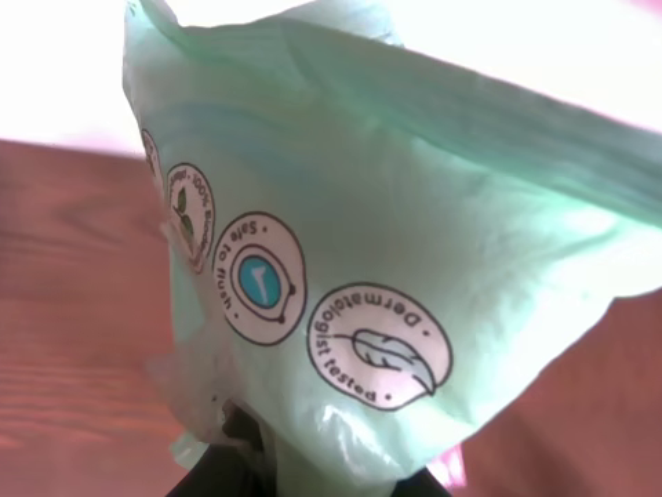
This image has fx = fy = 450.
- Is the spot at column 326, row 147 at less than 200 mm from the camera?
- yep
- Work out how far the spot at column 607, row 347 is from the camera's viewpoint. Answer in millimeters.
- about 760 mm
- I'd like to know the distance between the spot at column 341, row 72 and the spot at column 248, row 356. Answer in millimeters.
- about 52 mm
- What's the as-the-crow-flies distance from the spot at column 382, row 170 to the spot at column 53, row 409, in millimeters?
- about 471 mm
- How much extra depth does the spot at column 53, row 409 have over the spot at column 357, row 72, in millimeters?
- about 340 mm
